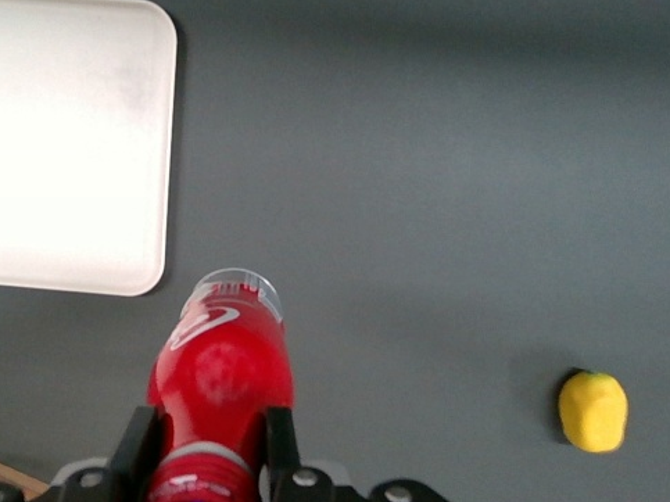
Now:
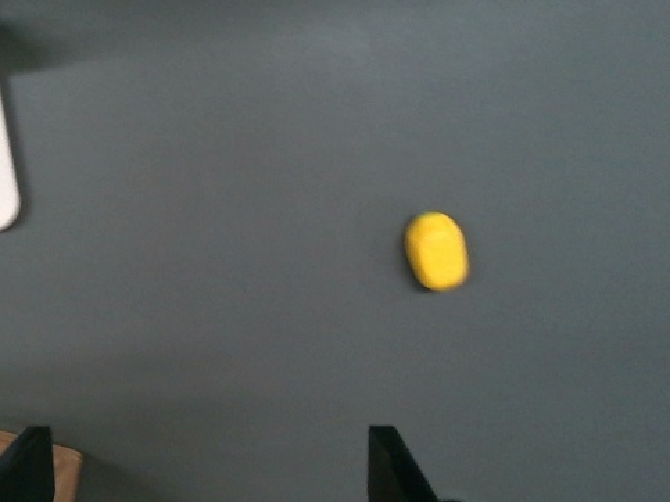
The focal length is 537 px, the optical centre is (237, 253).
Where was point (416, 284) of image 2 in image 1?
[560, 437]
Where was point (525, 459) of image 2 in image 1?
out of view
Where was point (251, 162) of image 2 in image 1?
[425, 280]
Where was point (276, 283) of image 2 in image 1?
[416, 407]
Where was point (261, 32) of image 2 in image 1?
[474, 147]
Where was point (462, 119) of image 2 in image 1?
[651, 282]
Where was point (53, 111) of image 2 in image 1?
[226, 180]
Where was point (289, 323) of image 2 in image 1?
[417, 449]
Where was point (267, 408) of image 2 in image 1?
out of view
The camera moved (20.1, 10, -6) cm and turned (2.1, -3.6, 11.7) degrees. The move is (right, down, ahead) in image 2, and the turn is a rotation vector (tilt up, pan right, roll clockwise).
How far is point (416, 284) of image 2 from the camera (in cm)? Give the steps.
Match in image 1: (560, 437)
Lens distortion: small
With the camera's turn undone = (560, 437) rotated by (-2.1, 3.6, -11.7) degrees = (647, 391)
Shift in x = 647 - 416 = 231 px
Pixels from centre = 647 - 237 = 410 px
Depth = (focal length · move right - pixels from centre · move ahead) / shift = (537 · 20.1 - 410 · (-6)) / 231 = (10793.7 - (-2460)) / 231 = 13253.7 / 231 = 57.4 cm
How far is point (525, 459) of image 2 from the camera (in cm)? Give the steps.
Match in image 1: out of view, so can't triangulate
Estimated depth ≈ 60.5 cm
